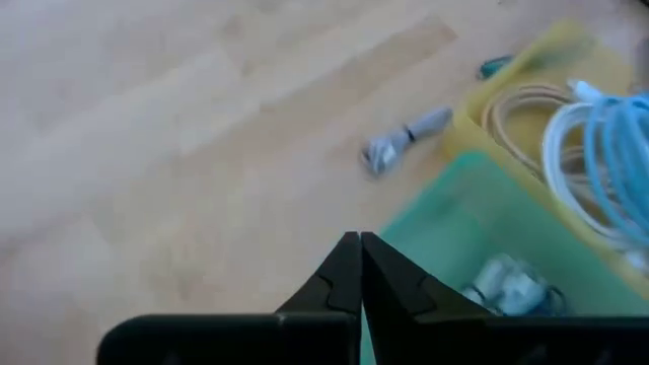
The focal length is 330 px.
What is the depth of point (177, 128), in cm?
32.6
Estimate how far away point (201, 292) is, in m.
0.28
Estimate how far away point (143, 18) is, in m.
0.37
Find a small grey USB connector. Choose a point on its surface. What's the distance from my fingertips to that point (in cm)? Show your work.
Where the fingertips would meet: at (357, 243), depth ≈ 11.0 cm
Small grey USB connector: at (405, 139), depth ≈ 33.0 cm
Forward = object depth - fingertip depth = 33.0 - 11.0 = 22.0 cm
Right of the fingertips ≈ 6.8 cm
Down from the fingertips ≈ -6.6 cm
Total distance = √(forward² + right² + down²) = √(22.0² + 6.8² + (-6.6)²) = 24.0 cm
